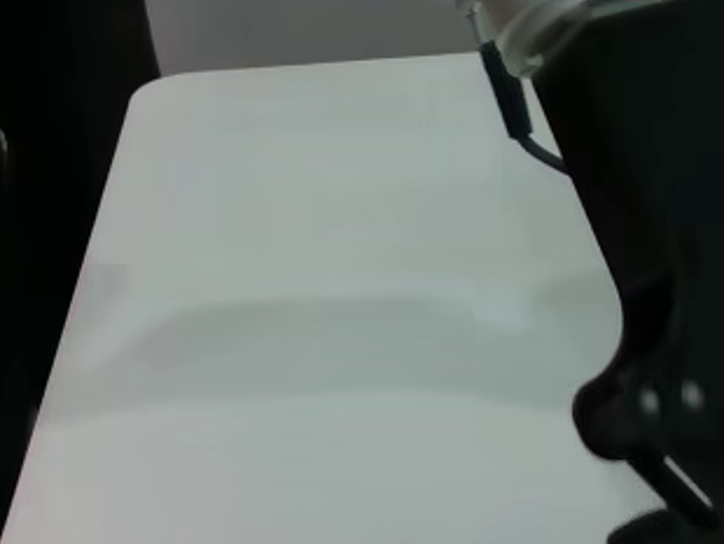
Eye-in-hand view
**Question:** Which is farther out, the spot at pixel (64,514) or the spot at pixel (108,290)?
**Answer:** The spot at pixel (108,290).

**Question:** How far back from the spot at pixel (479,176) is the spot at pixel (66,68) along the optical axis (cm)?
**Answer:** 72.2 cm.

**Question:** Tell me: the spot at pixel (367,120) or the spot at pixel (711,330), which is nearer the camera?
**Answer:** The spot at pixel (711,330).

